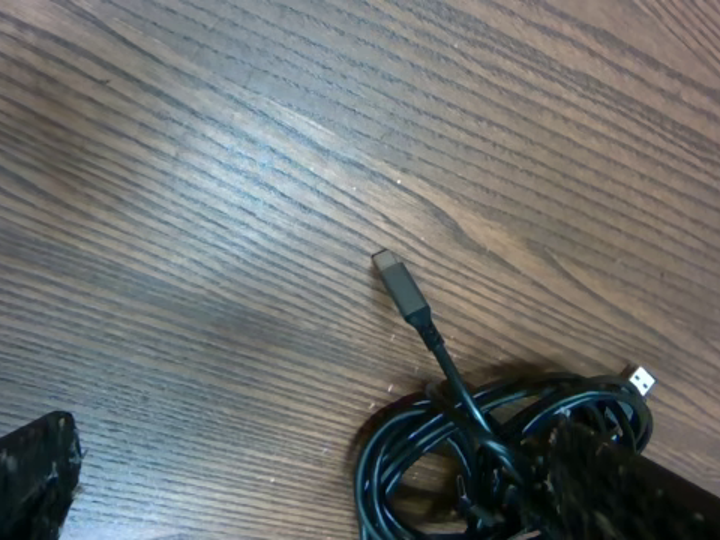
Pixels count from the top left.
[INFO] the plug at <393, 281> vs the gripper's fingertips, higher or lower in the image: higher
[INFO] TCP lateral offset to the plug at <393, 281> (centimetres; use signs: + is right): 2.9
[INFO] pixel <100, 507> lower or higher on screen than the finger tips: lower
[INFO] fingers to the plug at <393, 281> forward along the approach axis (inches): 4.2
